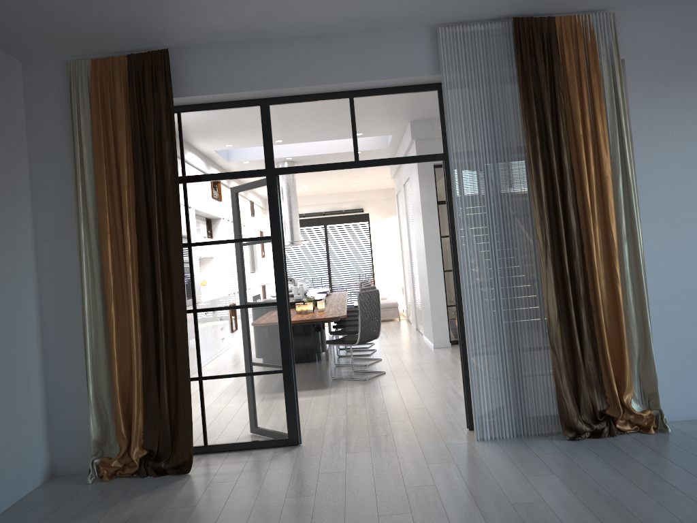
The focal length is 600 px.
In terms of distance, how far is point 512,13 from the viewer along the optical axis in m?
4.42

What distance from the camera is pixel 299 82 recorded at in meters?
4.50

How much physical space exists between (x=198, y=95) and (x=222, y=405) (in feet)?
7.75

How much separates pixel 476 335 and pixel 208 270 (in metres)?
2.09

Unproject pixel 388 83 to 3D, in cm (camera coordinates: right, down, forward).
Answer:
(30, -124, 461)

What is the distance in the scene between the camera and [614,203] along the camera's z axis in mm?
4411

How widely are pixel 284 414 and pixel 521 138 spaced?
9.01 ft

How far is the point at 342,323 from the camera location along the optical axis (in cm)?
911

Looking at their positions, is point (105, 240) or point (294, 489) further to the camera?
point (105, 240)

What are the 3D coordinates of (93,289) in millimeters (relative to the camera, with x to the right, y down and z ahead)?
(-1858, 316, 4398)

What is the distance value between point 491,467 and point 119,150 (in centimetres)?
336

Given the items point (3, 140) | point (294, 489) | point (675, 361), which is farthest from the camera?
point (675, 361)

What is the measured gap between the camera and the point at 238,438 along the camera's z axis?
4652mm

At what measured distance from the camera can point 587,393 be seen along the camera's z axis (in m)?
4.25

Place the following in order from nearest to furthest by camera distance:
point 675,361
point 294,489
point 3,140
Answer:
point 294,489
point 3,140
point 675,361

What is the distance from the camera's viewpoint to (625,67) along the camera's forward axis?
14.8 feet

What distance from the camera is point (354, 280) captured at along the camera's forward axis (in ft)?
57.7

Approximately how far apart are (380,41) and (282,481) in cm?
317

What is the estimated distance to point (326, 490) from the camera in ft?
12.0

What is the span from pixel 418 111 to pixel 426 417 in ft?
8.34

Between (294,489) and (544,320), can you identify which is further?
(544,320)

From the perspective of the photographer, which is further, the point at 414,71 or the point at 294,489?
the point at 414,71

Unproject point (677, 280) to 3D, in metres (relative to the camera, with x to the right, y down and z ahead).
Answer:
(2.43, 0.25, 4.46)
